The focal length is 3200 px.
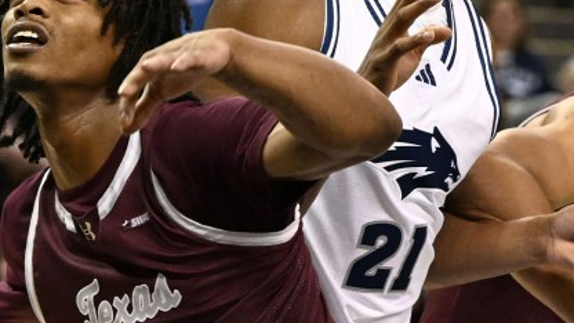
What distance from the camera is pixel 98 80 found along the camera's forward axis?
20.1 feet

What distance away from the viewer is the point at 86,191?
6.07 metres

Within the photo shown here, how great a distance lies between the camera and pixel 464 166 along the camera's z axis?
695 centimetres

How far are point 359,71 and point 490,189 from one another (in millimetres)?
1313

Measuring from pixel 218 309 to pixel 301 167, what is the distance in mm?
584

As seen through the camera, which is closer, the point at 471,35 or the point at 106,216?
the point at 106,216

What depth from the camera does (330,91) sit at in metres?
5.32

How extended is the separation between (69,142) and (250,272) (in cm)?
45

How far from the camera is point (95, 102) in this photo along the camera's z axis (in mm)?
6135

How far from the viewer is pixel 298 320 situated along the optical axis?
611 cm

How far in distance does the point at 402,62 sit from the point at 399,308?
100 cm

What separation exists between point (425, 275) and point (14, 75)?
133 centimetres

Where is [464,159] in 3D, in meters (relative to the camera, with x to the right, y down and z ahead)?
(0.39, 0.00, 6.95)

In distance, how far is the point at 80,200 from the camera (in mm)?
6086

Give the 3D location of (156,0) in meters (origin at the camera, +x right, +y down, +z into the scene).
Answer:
(-0.26, -0.32, 6.37)

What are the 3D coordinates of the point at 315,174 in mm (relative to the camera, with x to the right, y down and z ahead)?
(49, 23, 5524)

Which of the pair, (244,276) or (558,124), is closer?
(244,276)

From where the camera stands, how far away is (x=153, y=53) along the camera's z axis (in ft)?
16.8

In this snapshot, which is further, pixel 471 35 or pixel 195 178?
pixel 471 35

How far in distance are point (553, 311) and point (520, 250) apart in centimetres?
62

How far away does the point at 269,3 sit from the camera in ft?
21.7
